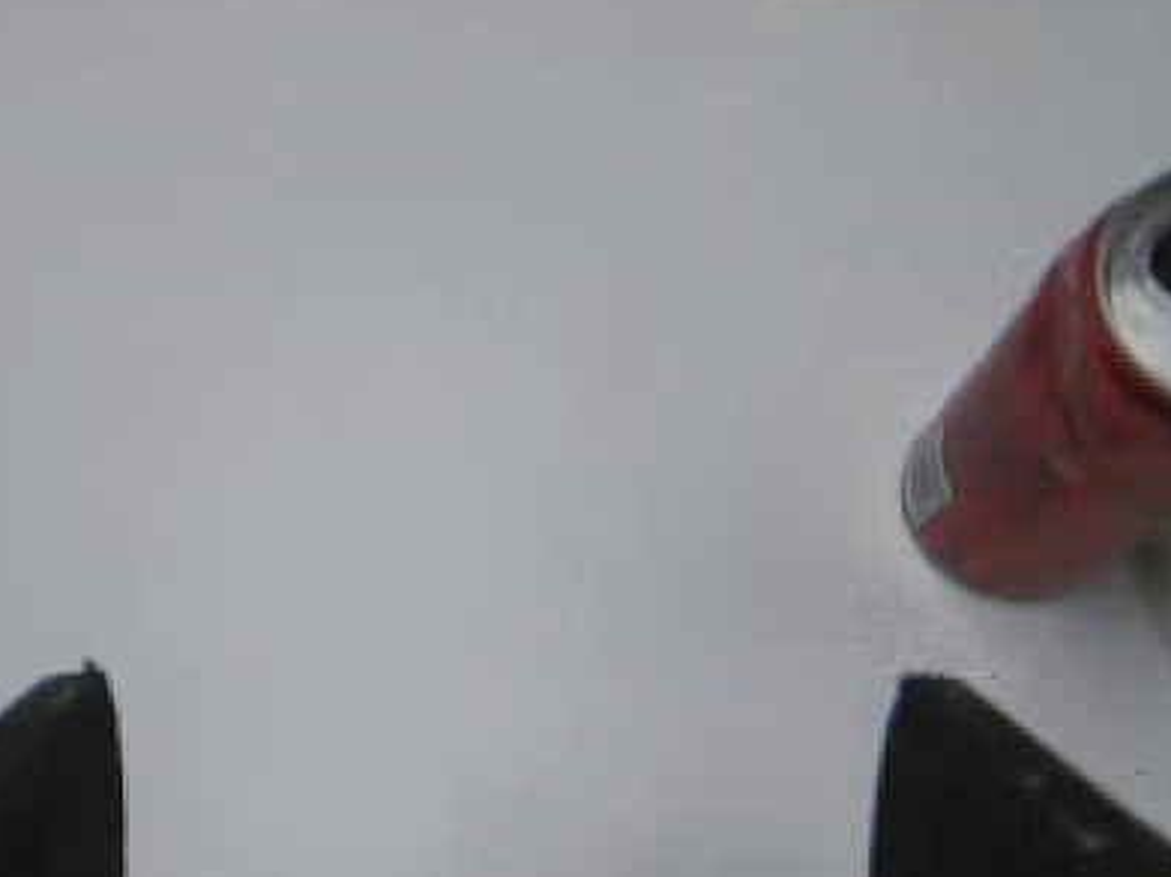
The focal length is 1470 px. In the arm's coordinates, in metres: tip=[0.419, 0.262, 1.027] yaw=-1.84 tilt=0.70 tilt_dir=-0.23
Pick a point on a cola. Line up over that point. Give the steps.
Cola: pixel (1079, 420)
Where the gripper would land: (503, 863)
Gap right in the picture ≈ 0.106 m
Gap up in the picture ≈ 0.076 m
Picture right, in the arm's axes = (cos(yaw), sin(yaw)) = (cos(-1.84), sin(-1.84)) = (-0.266, -0.964)
Picture up, in the arm's axes = (-sin(yaw), cos(yaw)) = (0.964, -0.266)
Move = gap right × picture right + gap up × picture up = 0.106 × (-0.266, -0.964) + 0.076 × (0.964, -0.266) = (0.045, -0.122) m
Goal = tip + move = (0.419, 0.262) + (0.045, -0.122) = (0.464, 0.140) m
Distance to move = √(0.045² + (-0.122)²) = 0.130 m
Lined up to begin with (within 0.02 m)? 0.130 ≥ 0.02, so no
